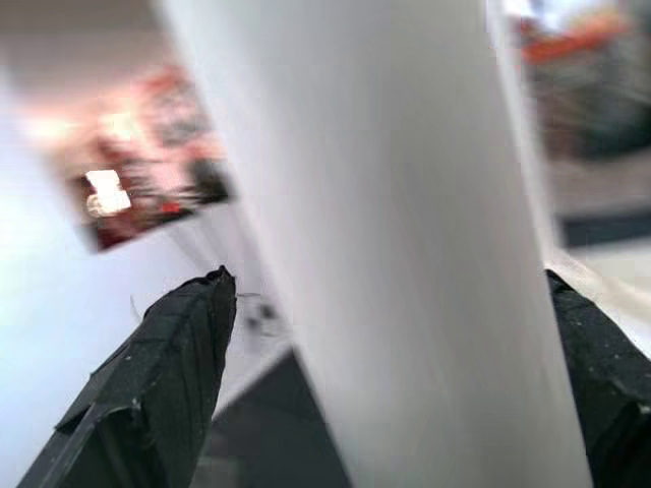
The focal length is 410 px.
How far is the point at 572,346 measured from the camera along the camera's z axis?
0.069 meters

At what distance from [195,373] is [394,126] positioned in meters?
0.057

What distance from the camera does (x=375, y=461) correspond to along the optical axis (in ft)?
0.215

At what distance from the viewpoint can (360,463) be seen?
0.067 meters

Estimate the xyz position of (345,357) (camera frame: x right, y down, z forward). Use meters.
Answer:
(0.003, 0.018, 0.061)

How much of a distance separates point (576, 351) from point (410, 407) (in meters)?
0.031

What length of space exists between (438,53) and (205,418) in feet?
0.238

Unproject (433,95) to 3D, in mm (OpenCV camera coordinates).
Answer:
(12, -17, 47)

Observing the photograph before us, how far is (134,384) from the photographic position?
2.49 inches

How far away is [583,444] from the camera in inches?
2.62

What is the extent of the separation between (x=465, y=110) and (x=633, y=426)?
53mm

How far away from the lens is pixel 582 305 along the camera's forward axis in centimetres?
7.8

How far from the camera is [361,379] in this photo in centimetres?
6.1

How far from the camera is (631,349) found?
68mm

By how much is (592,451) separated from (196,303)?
7.3 centimetres

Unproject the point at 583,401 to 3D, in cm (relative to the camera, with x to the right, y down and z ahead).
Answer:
(4.2, 2.6, 6.6)

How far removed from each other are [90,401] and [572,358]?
0.077 meters

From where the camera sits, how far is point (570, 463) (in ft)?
0.213
